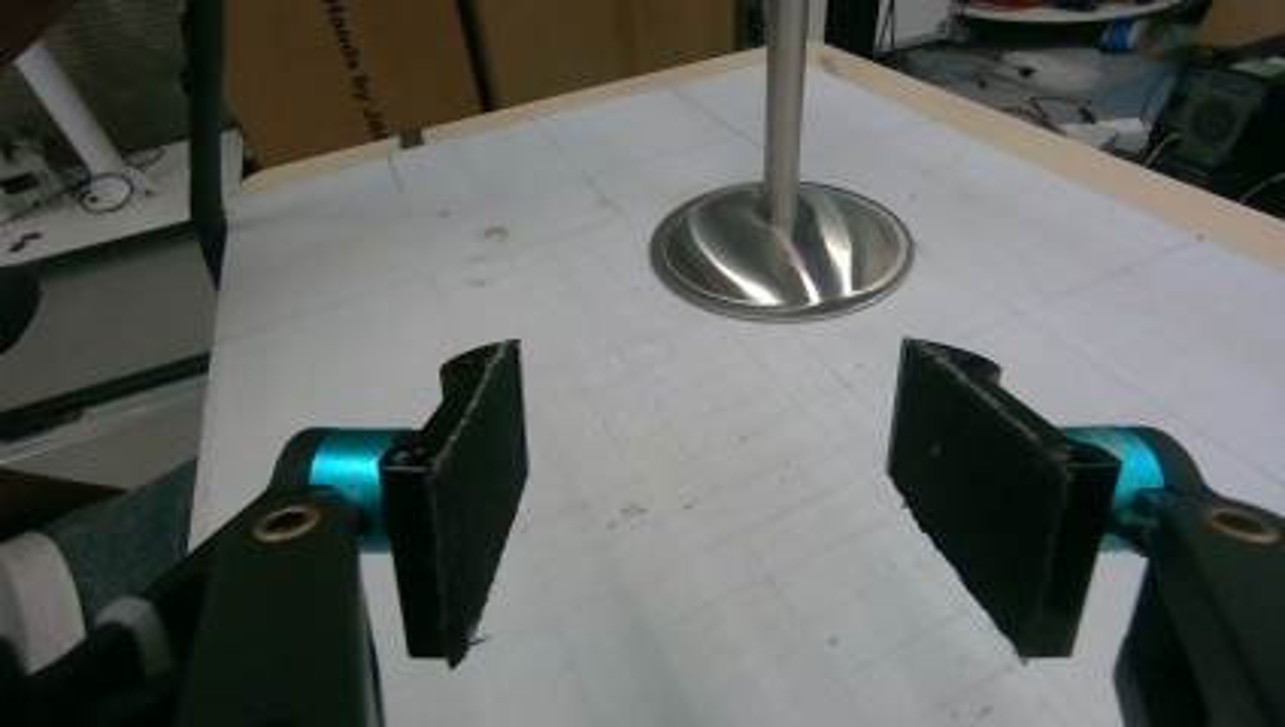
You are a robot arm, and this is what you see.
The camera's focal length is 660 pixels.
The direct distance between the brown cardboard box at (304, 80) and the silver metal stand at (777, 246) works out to 1665 mm.
